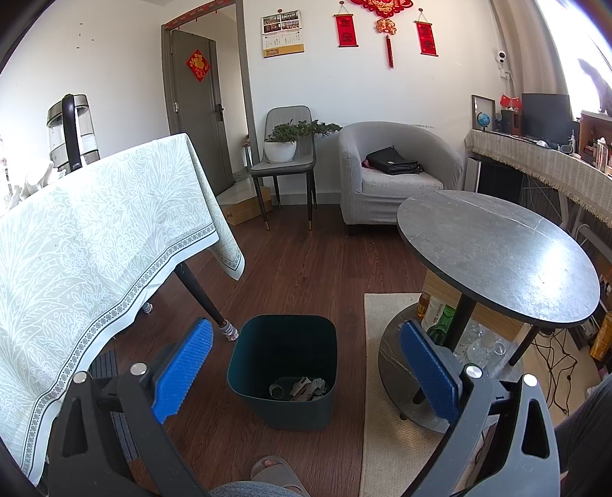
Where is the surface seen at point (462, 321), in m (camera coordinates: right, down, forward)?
(0.243, 0.112, 0.297)

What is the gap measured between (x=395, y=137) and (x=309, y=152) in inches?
25.03

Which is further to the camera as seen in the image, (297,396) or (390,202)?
(390,202)

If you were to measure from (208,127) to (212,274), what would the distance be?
1922 mm

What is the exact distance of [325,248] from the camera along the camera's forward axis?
1.35 m

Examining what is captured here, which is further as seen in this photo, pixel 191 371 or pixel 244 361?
pixel 244 361

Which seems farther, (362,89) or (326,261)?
(362,89)

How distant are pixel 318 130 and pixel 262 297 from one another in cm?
114.2

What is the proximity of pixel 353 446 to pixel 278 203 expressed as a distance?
1.75 metres

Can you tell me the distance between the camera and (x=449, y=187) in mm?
1122

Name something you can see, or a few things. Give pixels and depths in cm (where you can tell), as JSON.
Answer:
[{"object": "chair", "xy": [283, 168], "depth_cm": 138.5}, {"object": "kettle", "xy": [71, 129]}, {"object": "dark teal trash bin", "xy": [283, 361], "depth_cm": 63.9}, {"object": "armchair", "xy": [396, 184], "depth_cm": 116.7}, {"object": "pale green cloth", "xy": [87, 249]}, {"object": "slipper", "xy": [276, 472]}]

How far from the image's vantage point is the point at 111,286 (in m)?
0.29

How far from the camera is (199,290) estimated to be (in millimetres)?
680

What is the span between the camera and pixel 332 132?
1.48 metres

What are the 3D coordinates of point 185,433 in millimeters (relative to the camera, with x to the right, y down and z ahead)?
(-368, 564, 484)

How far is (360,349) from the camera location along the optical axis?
2.470 feet

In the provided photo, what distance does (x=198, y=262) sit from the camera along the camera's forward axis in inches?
52.97

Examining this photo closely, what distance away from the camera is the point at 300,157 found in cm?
159.8
